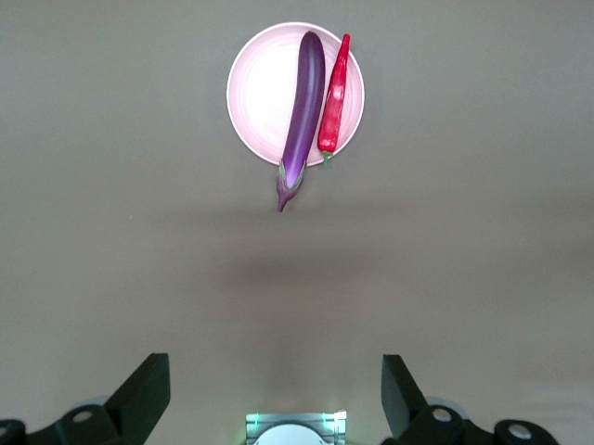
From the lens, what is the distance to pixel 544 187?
0.57 meters

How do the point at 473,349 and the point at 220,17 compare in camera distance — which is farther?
the point at 473,349

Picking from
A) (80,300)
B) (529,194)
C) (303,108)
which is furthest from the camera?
(80,300)

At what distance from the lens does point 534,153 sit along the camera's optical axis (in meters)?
0.56

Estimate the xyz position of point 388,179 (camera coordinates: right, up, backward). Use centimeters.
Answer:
(14.1, 7.5, -57.4)

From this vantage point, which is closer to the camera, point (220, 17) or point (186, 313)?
point (220, 17)

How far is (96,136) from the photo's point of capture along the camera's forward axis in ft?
1.81

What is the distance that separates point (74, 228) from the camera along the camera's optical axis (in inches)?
23.23

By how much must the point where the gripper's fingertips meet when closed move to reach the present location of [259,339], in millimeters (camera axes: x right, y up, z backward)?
(-63, -142, -484)

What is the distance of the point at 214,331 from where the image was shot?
0.64 metres

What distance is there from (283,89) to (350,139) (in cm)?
12.6

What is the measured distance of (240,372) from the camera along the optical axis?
2.188ft

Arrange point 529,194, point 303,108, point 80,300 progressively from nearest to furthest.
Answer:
point 303,108 < point 529,194 < point 80,300

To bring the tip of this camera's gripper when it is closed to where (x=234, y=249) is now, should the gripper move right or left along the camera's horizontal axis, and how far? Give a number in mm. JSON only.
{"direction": "left", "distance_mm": 99}

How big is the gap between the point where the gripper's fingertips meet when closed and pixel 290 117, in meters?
0.44

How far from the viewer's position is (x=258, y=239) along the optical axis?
0.60 m

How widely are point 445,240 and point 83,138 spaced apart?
0.60 metres

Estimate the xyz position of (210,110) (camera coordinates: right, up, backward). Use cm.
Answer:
(-13.6, 17.5, -54.3)

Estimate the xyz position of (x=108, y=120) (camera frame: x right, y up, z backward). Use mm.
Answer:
(-293, 161, -545)

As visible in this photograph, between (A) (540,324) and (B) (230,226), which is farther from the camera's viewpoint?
(A) (540,324)

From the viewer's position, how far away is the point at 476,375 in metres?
0.67

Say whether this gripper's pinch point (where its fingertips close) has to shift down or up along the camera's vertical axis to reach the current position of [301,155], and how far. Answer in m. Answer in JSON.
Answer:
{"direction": "up", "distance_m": 0.164}

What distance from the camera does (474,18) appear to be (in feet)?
1.68

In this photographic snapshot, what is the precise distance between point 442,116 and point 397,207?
15.4 cm

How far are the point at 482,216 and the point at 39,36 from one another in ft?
2.38

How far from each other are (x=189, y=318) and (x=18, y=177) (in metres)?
0.36

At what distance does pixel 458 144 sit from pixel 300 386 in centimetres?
50.9
